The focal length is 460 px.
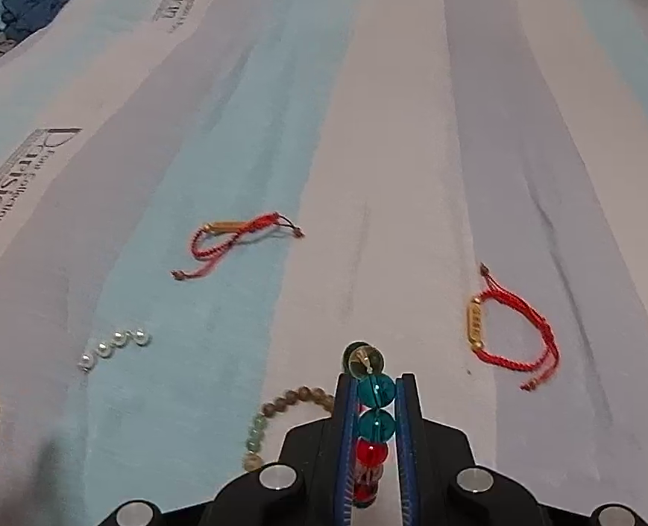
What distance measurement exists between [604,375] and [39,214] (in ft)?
1.725

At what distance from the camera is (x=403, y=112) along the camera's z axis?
49.8 centimetres

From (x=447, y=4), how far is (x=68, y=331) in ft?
2.552

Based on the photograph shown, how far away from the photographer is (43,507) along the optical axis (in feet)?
0.743

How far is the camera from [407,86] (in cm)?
53.7

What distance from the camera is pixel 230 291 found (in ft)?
1.092

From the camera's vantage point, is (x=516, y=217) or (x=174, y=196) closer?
(x=516, y=217)

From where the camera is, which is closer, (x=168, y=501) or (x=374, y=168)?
(x=168, y=501)

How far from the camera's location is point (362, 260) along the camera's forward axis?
34.8 centimetres

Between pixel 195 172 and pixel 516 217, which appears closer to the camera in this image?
pixel 516 217

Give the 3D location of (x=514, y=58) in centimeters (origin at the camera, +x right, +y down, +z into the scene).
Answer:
(27.6, -31.1, 59.9)

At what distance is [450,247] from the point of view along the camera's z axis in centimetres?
35.3

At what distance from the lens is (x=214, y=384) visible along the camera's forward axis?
0.925 feet

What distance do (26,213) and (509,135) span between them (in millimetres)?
530

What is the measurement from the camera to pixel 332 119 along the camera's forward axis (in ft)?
1.615

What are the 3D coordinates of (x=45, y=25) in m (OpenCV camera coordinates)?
(-0.709, -0.582, 0.875)

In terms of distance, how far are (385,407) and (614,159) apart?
0.466 m

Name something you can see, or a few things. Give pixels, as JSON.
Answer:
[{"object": "multicoloured glass-bead bracelet", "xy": [373, 425]}]
